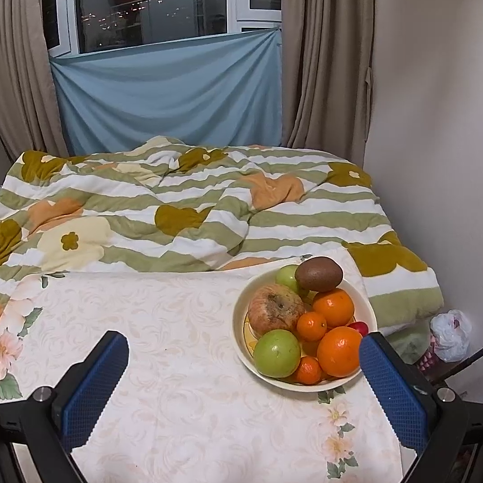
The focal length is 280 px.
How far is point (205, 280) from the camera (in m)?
0.446
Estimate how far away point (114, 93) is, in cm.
123.9
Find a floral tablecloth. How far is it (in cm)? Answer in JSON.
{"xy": [196, 399], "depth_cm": 30.4}
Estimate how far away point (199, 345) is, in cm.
35.9
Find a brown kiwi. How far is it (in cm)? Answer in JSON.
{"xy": [318, 274], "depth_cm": 33.9}
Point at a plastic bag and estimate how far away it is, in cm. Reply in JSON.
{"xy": [450, 330], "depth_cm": 61.5}
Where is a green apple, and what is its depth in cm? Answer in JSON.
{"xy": [276, 353], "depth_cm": 28.0}
